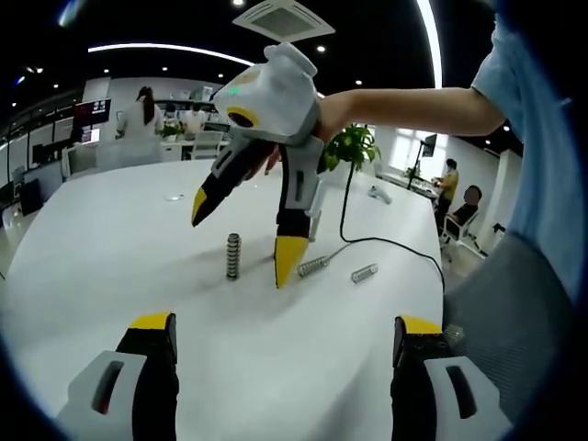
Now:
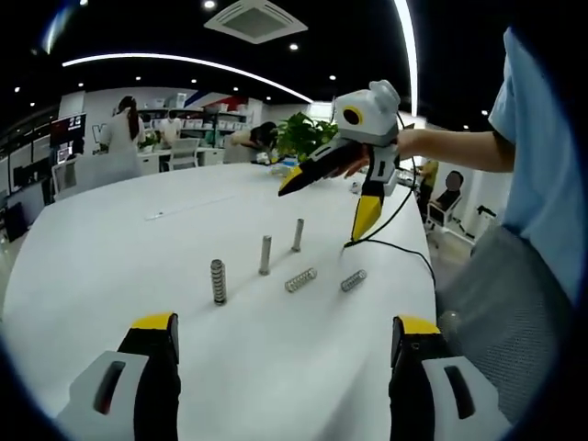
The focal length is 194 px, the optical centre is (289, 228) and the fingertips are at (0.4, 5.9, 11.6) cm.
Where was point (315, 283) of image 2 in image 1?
[326, 271]
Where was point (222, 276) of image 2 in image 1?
[238, 250]
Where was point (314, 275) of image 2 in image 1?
[326, 263]
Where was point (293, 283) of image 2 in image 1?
[305, 267]
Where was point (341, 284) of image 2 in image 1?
[351, 275]
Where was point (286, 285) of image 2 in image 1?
[298, 268]
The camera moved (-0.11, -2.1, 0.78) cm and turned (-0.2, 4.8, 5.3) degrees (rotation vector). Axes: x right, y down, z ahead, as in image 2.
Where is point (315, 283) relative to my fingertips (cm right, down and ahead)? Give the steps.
Match in image 1: (326, 271)
Lens distortion: too large to triangulate
Estimated depth ≈ 26.4 cm
Right of the camera ≈ 3.7 cm
Down from the camera ≈ 7.8 cm
Offset = (right, down, depth) - fingertips = (3.7, 7.8, 26.4) - (0.4, 5.9, 11.6) = (3.3, 1.9, 14.8) cm
Would closing now pinch that exact spot? no
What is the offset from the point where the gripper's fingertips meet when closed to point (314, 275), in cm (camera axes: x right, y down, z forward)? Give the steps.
Match in image 1: (326, 263)
Lens distortion: small
Corrected for the turn = (326, 263) rotated by (0.2, -4.8, -5.3) degrees = (312, 259)
Parallax in y = 259 - 275 = -16 px
Pixels from centre = 259 - 228 = 31 px
Depth = (focal length × move down - pixels from centre × move ahead) / parallax = (194 × (-2.1) - 31 × 0.78) / (-16) = (-407.4 - 24.18) / (-16) = -431.58 / (-16) = 27.0 cm
Right of the camera ≈ 3.6 cm
Down from the camera ≈ 6.7 cm
Offset = (right, down, depth) - fingertips = (3.6, 6.7, 27.0) - (0.4, 5.9, 11.6) = (3.2, 0.8, 15.4) cm
Would closing now pinch that exact spot? no
